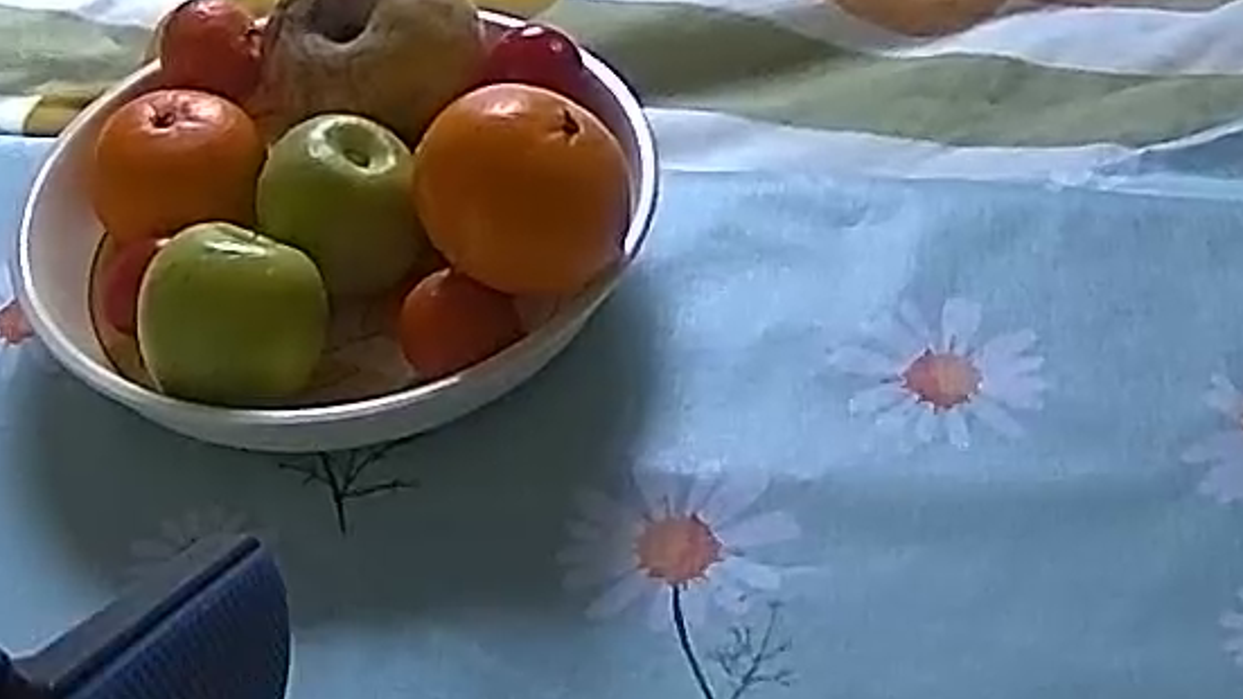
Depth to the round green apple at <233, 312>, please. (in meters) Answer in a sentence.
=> The z-distance from the camera to the round green apple at <233, 312> is 0.429 meters.
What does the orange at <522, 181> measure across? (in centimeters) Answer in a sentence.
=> In reality, the orange at <522, 181> is 5.8 centimeters wide.
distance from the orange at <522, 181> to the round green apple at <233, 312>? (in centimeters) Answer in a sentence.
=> The estimated distance from the round green apple at <233, 312> to the orange at <522, 181> is 8.5 centimeters.
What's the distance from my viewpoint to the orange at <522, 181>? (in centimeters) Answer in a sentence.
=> In camera coordinates, the orange at <522, 181> has a depth of 43.9 centimeters.
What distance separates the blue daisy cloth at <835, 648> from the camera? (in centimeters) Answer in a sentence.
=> The depth of the blue daisy cloth at <835, 648> is 40.4 centimeters.
